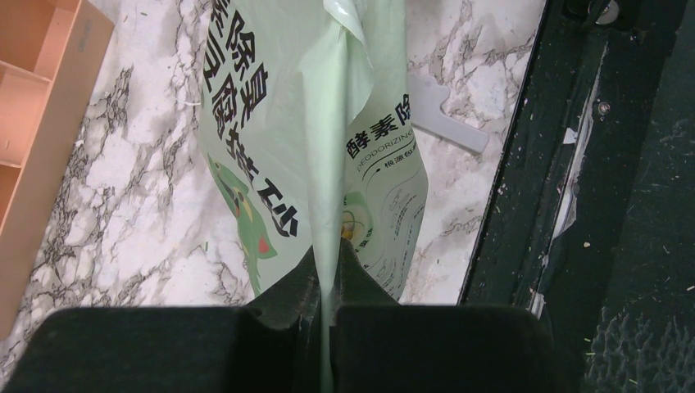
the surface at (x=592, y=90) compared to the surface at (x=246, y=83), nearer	surface at (x=246, y=83)
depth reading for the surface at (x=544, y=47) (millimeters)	353
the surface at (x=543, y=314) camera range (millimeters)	331
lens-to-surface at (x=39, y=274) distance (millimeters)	337
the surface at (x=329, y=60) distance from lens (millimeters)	103
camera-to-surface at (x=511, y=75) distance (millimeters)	351
